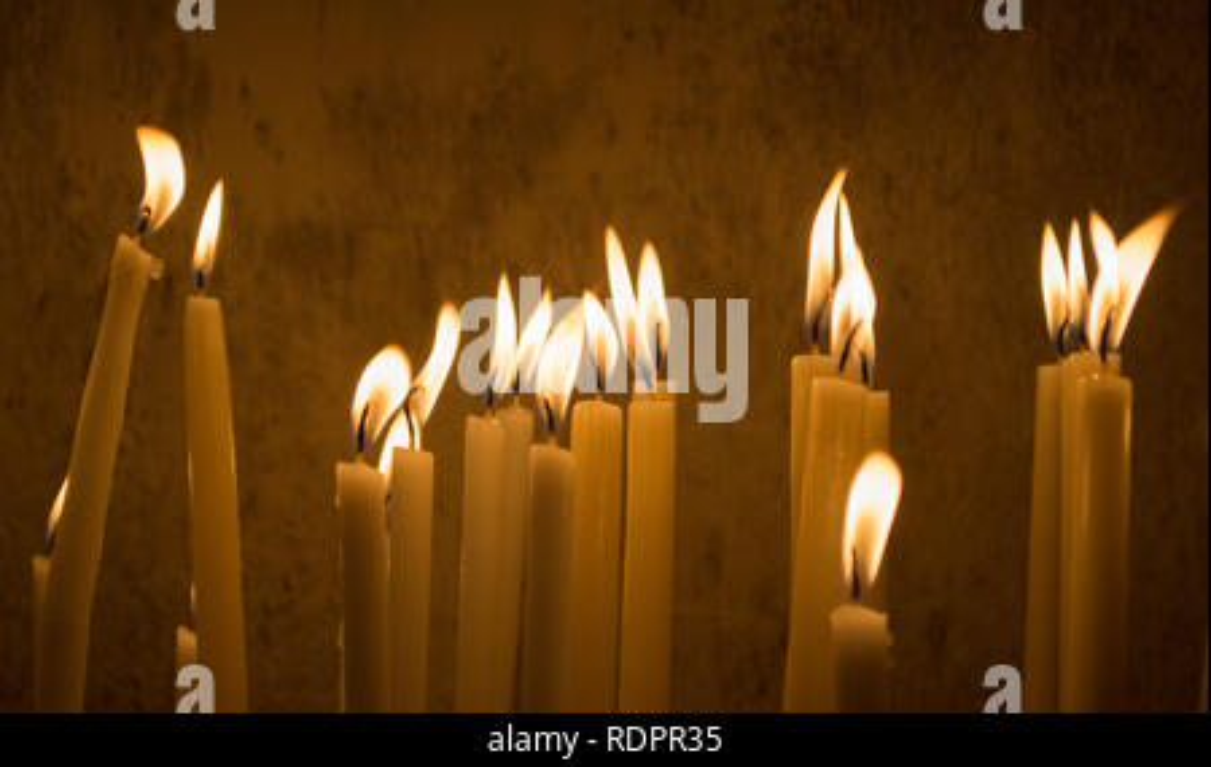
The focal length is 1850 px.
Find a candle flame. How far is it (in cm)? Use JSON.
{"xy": [822, 259], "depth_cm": 57.6}
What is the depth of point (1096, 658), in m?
0.489
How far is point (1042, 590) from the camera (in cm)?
52.8
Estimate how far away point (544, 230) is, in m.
0.748
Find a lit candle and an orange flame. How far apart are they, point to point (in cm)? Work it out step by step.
Lit candle: at (100, 440), depth: about 48.4 cm
Orange flame: at (870, 518), depth: about 45.0 cm
Gap across the image: about 19.8 cm
Depth gap = 48.4 - 45.0 = 3.4 cm
Straight-line distance = sqrt(gap across the image^2 + depth gap^2) = sqrt(19.8^2 + 3.4^2) = 20.1 cm
